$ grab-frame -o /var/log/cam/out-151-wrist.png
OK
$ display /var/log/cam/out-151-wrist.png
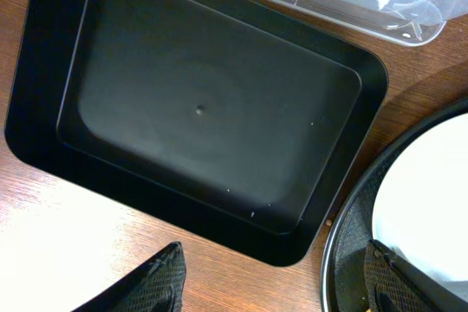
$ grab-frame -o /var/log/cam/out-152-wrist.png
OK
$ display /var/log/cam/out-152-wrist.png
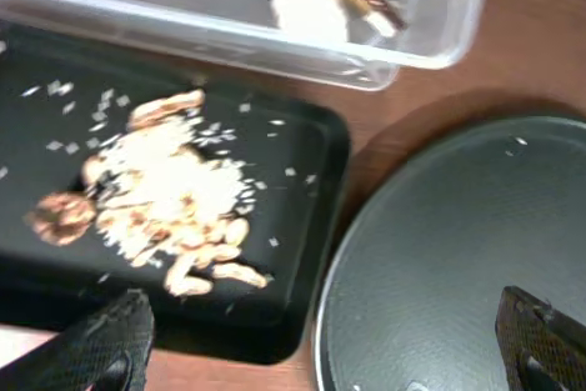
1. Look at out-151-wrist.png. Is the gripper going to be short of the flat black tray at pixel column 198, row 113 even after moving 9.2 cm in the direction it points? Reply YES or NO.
YES
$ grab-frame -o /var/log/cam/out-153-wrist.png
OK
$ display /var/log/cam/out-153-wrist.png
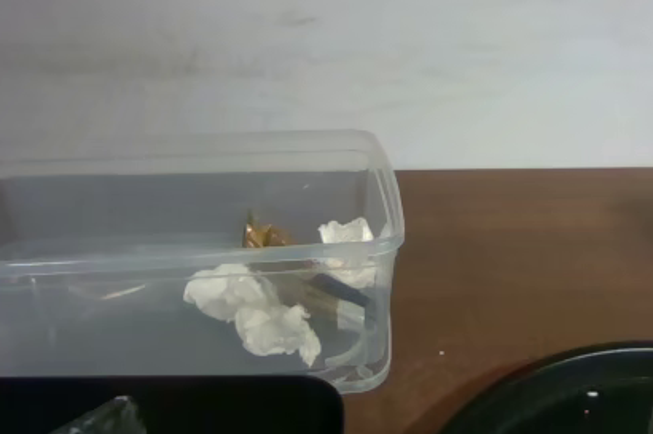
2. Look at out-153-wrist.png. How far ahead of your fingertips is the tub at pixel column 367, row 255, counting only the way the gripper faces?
17.1 cm
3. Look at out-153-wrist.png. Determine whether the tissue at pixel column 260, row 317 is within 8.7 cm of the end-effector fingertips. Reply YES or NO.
NO
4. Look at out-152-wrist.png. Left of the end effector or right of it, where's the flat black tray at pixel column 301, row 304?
Left
